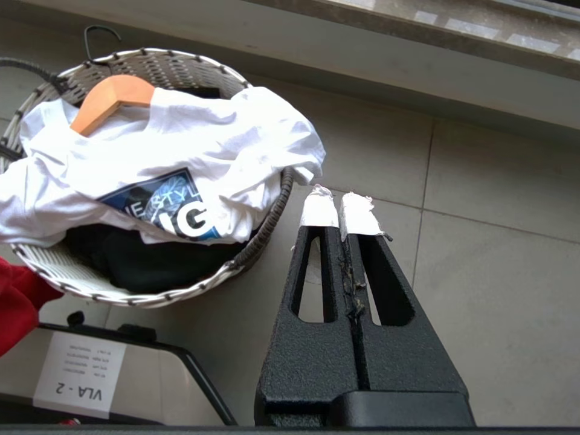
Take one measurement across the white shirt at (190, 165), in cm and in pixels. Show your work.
Actual size ~ 39.9 cm
Opposite edges: (8, 168), (321, 164)
Apparent size = sqrt((321 - 8)**2 + (168 - 164)**2) = 313 px
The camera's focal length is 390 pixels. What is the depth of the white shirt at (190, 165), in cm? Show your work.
Depth = focal length * actual size / apparent size = 390 * 39.9 / 313 = 49.7 cm
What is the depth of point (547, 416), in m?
0.773
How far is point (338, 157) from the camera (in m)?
0.882
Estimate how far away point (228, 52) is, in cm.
86.2
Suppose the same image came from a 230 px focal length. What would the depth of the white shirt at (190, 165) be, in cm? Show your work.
Depth = focal length * actual size / apparent size = 230 * 39.9 / 313 = 29.3 cm
